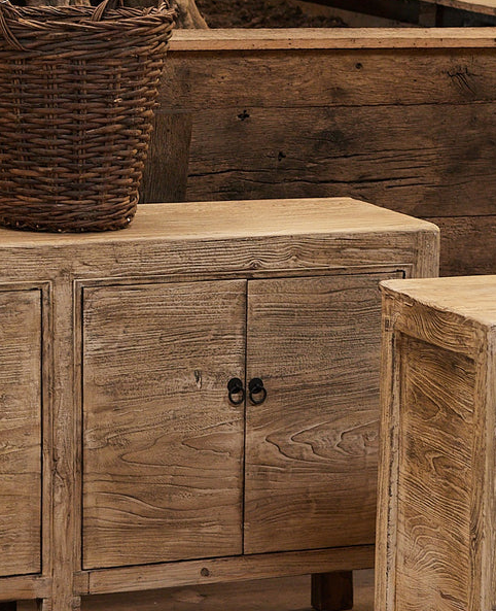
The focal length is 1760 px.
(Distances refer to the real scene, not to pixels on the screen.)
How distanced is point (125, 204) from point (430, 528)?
785 mm

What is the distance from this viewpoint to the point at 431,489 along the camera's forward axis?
2431 millimetres

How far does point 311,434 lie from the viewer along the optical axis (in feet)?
9.70

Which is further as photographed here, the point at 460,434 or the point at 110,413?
the point at 110,413

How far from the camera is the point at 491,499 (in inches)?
89.3

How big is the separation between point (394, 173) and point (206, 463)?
97 cm

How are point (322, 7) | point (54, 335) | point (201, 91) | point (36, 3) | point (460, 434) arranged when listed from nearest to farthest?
point (460, 434)
point (54, 335)
point (201, 91)
point (36, 3)
point (322, 7)

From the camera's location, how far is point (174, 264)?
283 centimetres

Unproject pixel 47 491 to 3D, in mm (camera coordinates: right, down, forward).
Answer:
(-319, 297, 2820)

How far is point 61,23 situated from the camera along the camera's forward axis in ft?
8.88

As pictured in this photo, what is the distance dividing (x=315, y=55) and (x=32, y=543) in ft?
3.83

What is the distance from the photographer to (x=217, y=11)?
526 centimetres

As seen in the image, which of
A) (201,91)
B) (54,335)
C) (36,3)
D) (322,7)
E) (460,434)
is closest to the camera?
(460,434)

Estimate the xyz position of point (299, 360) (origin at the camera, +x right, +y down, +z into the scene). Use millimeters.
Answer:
(86, 91, 2931)

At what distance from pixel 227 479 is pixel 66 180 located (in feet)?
1.83

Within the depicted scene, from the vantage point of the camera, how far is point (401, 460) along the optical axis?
251 centimetres

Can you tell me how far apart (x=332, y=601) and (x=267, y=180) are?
846 millimetres

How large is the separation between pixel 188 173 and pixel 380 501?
1142 mm

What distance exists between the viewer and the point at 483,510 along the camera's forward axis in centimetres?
227

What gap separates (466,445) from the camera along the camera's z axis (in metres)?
2.34

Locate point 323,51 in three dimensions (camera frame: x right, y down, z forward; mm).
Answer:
(148, -494, 3449)

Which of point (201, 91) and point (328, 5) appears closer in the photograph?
point (201, 91)

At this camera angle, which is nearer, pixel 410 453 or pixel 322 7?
pixel 410 453
